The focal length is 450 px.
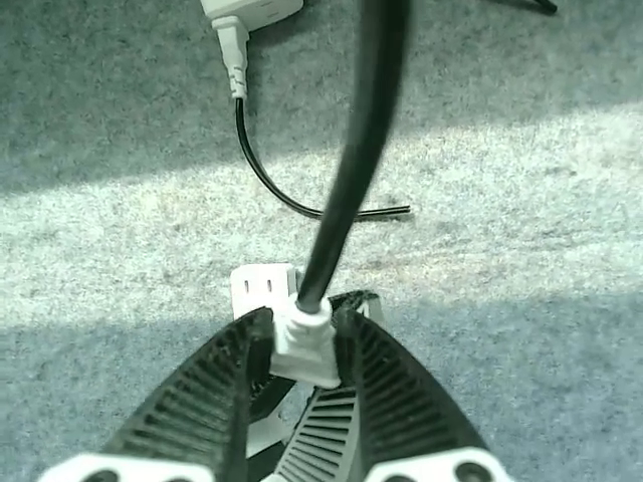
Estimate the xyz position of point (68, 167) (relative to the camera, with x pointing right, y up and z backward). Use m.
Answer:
(-0.149, 0.042, -0.256)

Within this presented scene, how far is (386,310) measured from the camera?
0.775ft

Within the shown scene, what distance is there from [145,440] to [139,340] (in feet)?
0.616

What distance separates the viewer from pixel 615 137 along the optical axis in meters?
0.223

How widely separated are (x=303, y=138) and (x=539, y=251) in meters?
0.134

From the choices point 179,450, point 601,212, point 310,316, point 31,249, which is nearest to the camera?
point 179,450

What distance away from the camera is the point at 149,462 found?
7.6 cm

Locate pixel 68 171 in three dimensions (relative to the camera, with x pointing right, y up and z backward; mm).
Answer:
(-149, 39, -256)

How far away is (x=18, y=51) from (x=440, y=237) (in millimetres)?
261

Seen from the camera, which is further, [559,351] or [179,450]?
[559,351]

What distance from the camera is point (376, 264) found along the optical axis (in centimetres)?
23.7

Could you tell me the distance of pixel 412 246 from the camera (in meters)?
0.235

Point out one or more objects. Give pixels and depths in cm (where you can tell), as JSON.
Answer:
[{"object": "black cord", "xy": [354, 141]}, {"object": "white socket", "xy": [263, 286], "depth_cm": 24.2}]

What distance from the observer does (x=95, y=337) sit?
254mm

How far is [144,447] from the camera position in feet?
0.258

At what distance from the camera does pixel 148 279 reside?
0.250 meters

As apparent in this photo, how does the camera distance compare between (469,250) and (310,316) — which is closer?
(310,316)

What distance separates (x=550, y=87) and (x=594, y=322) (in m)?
0.119
